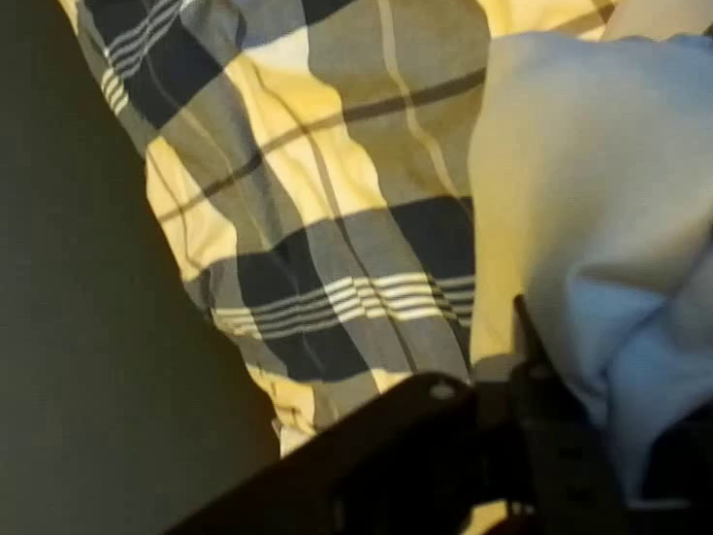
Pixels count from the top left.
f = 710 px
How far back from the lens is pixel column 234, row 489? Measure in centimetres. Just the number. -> 9.9
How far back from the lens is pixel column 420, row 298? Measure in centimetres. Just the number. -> 58.1
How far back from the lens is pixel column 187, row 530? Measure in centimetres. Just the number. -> 9.2
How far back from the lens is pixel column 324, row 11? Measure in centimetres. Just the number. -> 50.6
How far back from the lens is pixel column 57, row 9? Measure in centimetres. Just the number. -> 93.3
